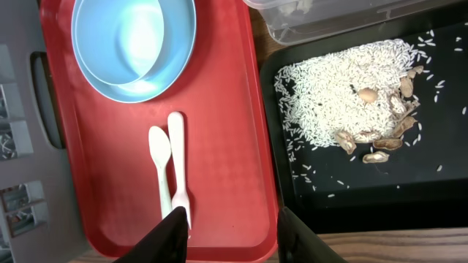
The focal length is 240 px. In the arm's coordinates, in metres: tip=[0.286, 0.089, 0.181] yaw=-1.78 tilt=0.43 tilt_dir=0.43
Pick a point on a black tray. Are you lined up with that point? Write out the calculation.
Black tray: pixel (402, 196)
Where the gripper would land: (273, 150)
Error right in the image ~ 0.133 m
Error up in the image ~ -0.046 m
Image right, in the arm's axes = (cos(yaw), sin(yaw)) = (cos(-1.78), sin(-1.78)) = (-0.208, -0.978)
Image up, in the arm's axes = (-sin(yaw), cos(yaw)) = (0.978, -0.208)
Move = error right * image right + error up * image up = 0.133 * (-0.208, -0.978) + (-0.046) * (0.978, -0.208) = (-0.073, -0.121) m
Target = tip + move = (0.286, 0.089) + (-0.073, -0.121) = (0.213, -0.032) m
Distance to move = sqrt((-0.073)**2 + (-0.121)**2) = 0.141 m
Lined up (within 0.02 m)? 0.141 >= 0.02, so no
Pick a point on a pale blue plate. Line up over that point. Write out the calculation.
Pale blue plate: pixel (137, 92)
Where the gripper would land: (273, 150)
Error right in the image ~ -0.183 m
Error up in the image ~ 0.066 m
Image right, in the arm's axes = (cos(yaw), sin(yaw)) = (cos(-1.78), sin(-1.78)) = (-0.208, -0.978)
Image up, in the arm's axes = (-sin(yaw), cos(yaw)) = (0.978, -0.208)
Move = error right * image right + error up * image up = -0.183 * (-0.208, -0.978) + 0.066 * (0.978, -0.208) = (0.103, 0.165) m
Target = tip + move = (0.286, 0.089) + (0.103, 0.165) = (0.389, 0.254) m
Distance to move = sqrt(0.103**2 + 0.165**2) = 0.195 m
Lined up before the move (within 0.02 m)? 0.195 >= 0.02, so no
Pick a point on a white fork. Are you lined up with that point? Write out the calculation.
White fork: pixel (176, 123)
Where the gripper would land: (273, 150)
Error right in the image ~ -0.125 m
Error up in the image ~ 0.026 m
Image right, in the arm's axes = (cos(yaw), sin(yaw)) = (cos(-1.78), sin(-1.78)) = (-0.208, -0.978)
Image up, in the arm's axes = (-sin(yaw), cos(yaw)) = (0.978, -0.208)
Move = error right * image right + error up * image up = -0.125 * (-0.208, -0.978) + 0.026 * (0.978, -0.208) = (0.051, 0.117) m
Target = tip + move = (0.286, 0.089) + (0.051, 0.117) = (0.337, 0.206) m
Distance to move = sqrt(0.051**2 + 0.117**2) = 0.128 m
Lined up (within 0.02 m)? 0.128 >= 0.02, so no
